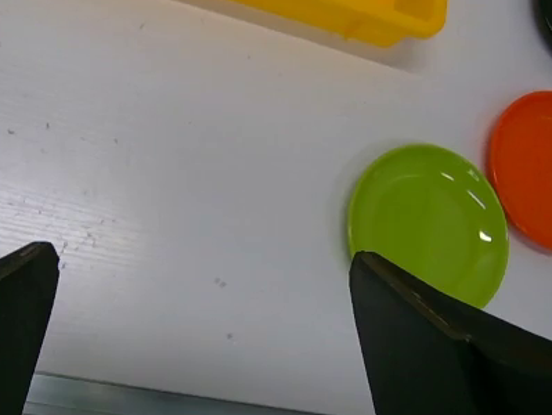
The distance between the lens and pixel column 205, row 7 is 44.1 centimetres.
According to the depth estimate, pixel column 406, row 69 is 49.6 centimetres from the camera.
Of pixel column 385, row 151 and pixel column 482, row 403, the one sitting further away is pixel column 385, row 151.
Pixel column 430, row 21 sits 43.7 centimetres from the camera.
